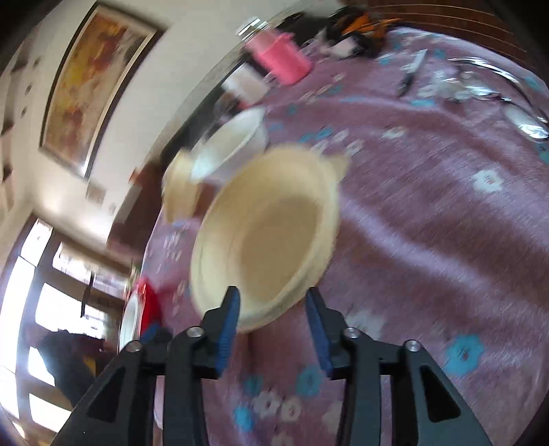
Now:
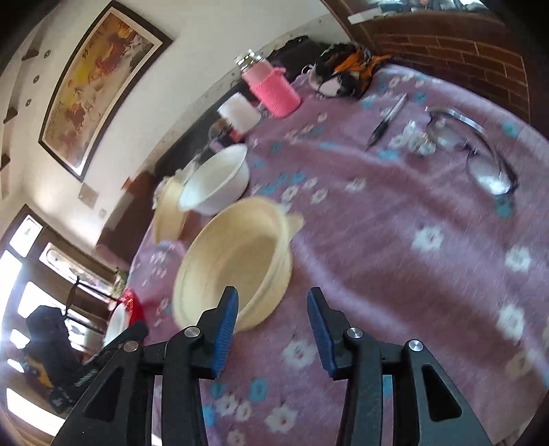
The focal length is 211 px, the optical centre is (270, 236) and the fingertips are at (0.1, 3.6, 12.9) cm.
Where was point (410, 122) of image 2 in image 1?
[436, 74]
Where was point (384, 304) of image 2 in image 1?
[456, 256]
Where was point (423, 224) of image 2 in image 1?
[478, 168]
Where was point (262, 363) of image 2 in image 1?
[310, 347]
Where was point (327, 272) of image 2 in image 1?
[382, 225]
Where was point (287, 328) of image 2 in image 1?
[341, 299]
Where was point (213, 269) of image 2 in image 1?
[235, 242]
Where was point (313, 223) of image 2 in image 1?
[353, 176]
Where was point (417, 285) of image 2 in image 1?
[490, 230]
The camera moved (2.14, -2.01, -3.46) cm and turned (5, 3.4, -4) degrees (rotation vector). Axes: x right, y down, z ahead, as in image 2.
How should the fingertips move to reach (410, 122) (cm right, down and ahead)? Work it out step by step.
In image 1: (436, 74)
Lens distortion: too large to triangulate
Estimated depth ≈ 17.5 cm
Right of the camera ≈ 16.0 cm
Down from the camera ≈ -13.0 cm
Offset = (right, down, depth) − fingertips = (16.0, -13.0, 17.5) − (0.1, 3.6, 12.9) = (15.9, -16.6, 4.6) cm
Between the fingers? no
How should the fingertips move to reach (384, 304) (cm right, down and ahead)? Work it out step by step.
In image 1: (456, 256)
Lens distortion: too large to triangulate
Estimated depth ≈ 12.2 cm
Right of the camera ≈ 7.7 cm
Down from the camera ≈ 4.6 cm
Offset = (right, down, depth) − fingertips = (7.7, 4.6, 12.2) − (0.1, 3.6, 12.9) = (7.6, 1.0, -0.7) cm
Between the fingers? no
